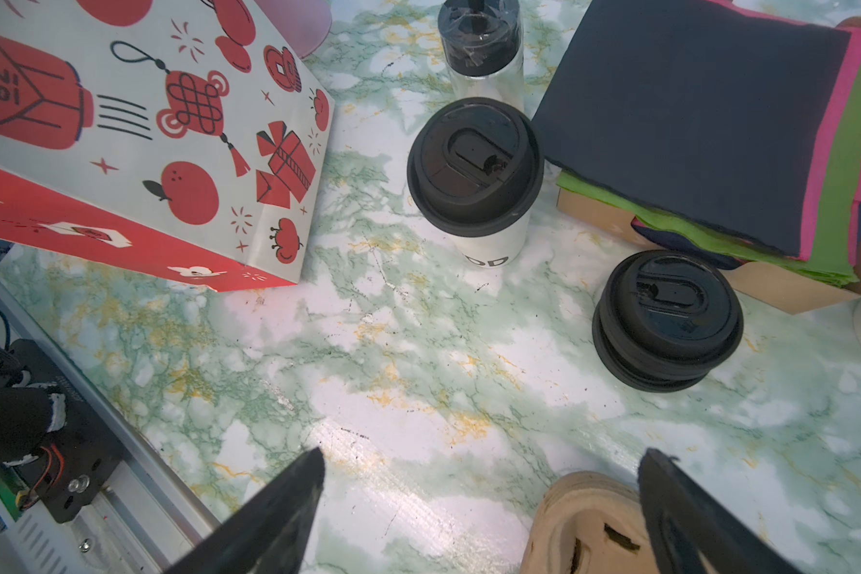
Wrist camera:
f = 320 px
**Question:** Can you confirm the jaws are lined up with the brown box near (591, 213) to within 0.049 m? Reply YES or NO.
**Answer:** NO

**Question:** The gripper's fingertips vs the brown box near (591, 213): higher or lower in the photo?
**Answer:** lower

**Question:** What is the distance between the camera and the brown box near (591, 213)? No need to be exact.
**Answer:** ~0.28 m

